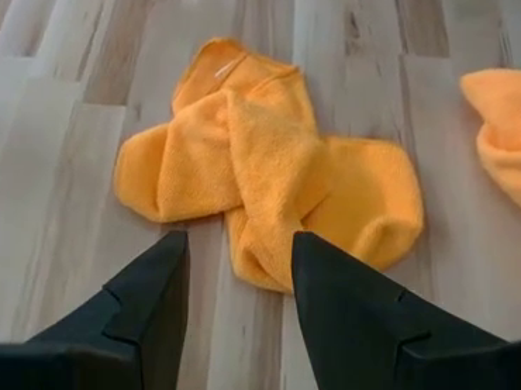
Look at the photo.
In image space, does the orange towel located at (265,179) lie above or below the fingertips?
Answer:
above
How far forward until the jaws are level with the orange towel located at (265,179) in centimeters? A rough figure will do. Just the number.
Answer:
17
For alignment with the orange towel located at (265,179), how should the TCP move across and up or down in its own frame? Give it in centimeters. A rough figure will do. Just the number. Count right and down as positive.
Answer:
+3, +4
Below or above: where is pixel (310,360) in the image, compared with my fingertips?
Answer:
below
